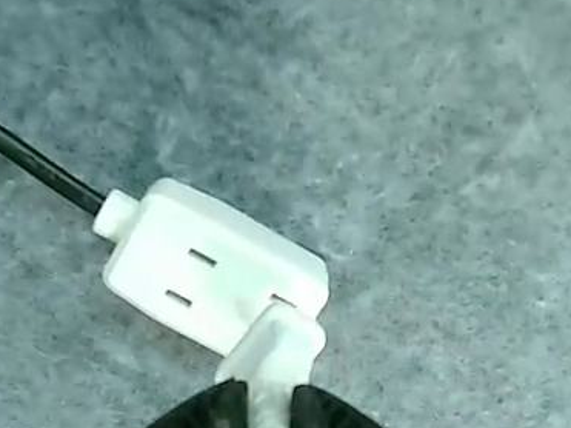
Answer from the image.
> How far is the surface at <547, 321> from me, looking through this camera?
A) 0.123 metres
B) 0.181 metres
B)
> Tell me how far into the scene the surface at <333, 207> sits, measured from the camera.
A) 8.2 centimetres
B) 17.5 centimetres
B)
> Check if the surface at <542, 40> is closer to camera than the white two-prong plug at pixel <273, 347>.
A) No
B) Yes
A)
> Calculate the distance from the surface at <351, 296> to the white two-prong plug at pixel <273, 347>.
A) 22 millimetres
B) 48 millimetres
B)
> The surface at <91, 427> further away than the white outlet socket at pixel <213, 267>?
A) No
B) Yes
B)
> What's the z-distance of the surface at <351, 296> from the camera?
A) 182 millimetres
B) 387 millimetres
A)
